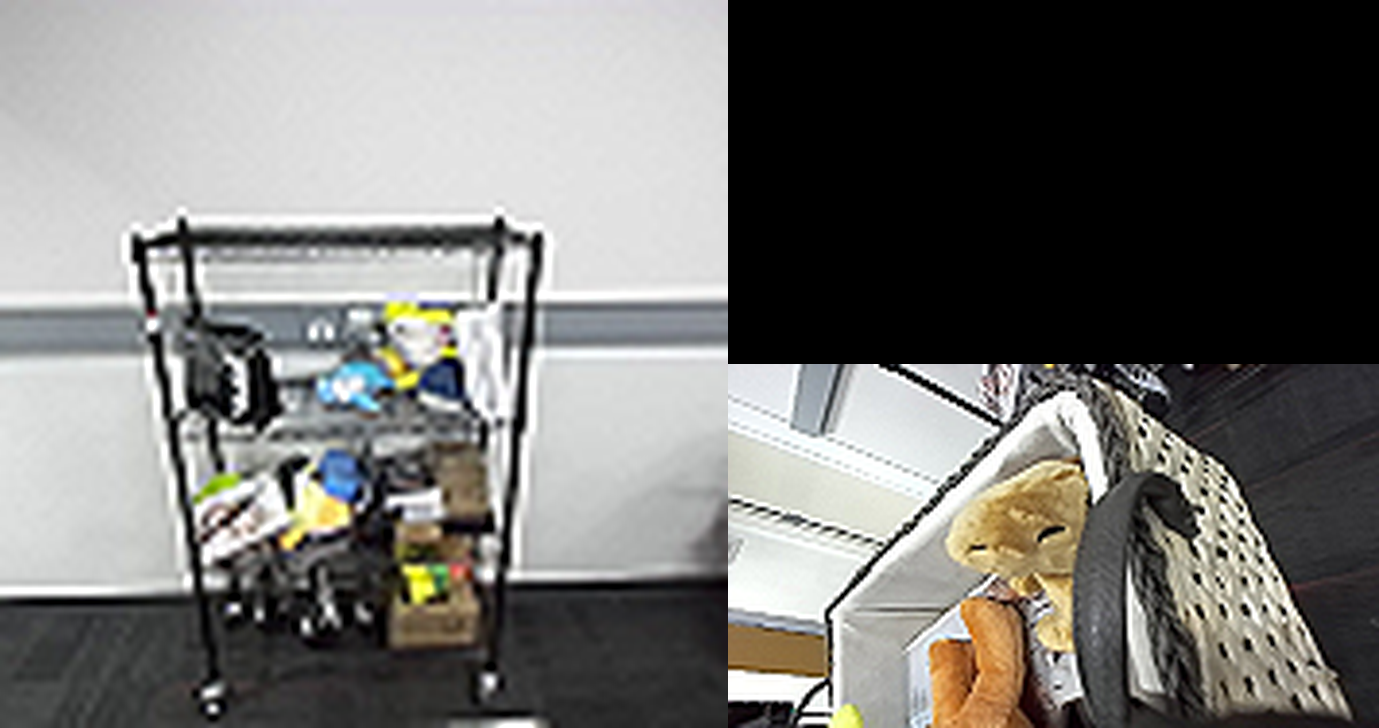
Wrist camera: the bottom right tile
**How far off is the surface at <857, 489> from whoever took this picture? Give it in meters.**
Around 1.040 m.

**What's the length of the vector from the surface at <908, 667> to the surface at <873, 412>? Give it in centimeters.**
Around 67.6 cm.

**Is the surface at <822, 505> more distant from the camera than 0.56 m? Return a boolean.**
True

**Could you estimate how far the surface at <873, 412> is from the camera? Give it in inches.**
Around 31.9 in.

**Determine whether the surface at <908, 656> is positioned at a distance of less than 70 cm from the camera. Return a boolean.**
True

